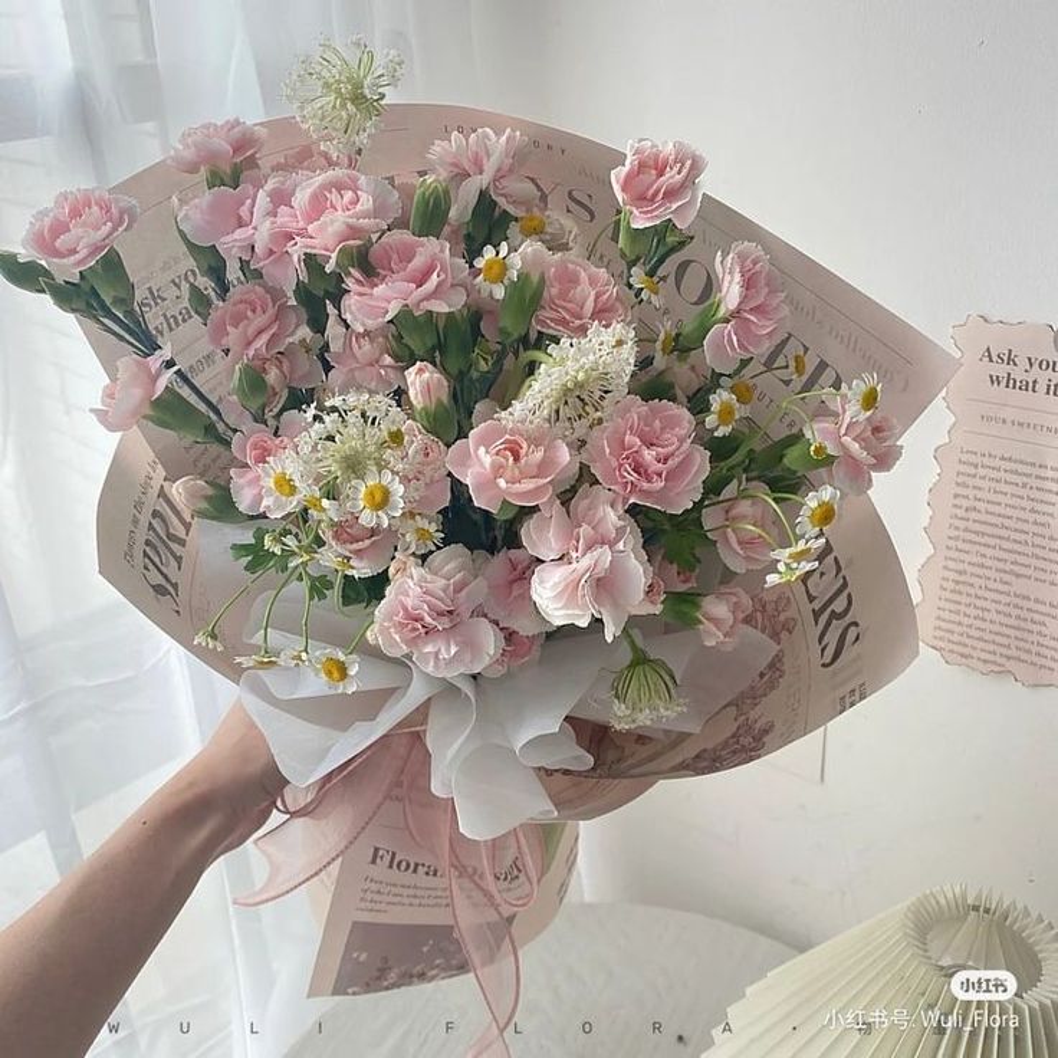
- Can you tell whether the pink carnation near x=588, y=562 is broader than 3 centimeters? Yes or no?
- yes
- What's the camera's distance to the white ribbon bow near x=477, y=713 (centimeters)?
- 83.9 centimeters
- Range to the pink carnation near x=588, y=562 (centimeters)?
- 73.3 centimeters
